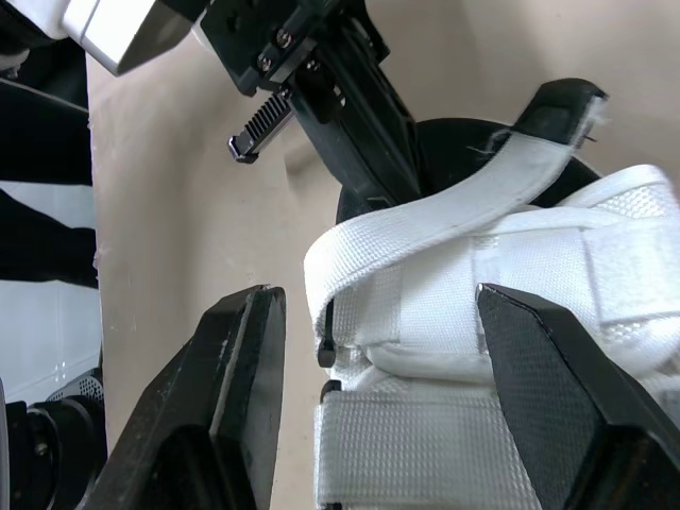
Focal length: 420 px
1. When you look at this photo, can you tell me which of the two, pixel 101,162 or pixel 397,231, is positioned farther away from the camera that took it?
pixel 101,162
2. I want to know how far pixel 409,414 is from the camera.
3.7 in
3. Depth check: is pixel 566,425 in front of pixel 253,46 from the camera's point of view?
yes
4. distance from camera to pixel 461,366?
4.0 in
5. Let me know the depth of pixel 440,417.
3.7 in
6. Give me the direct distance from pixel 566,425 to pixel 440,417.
1.3 in
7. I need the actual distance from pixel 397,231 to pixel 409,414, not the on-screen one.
1.8 in
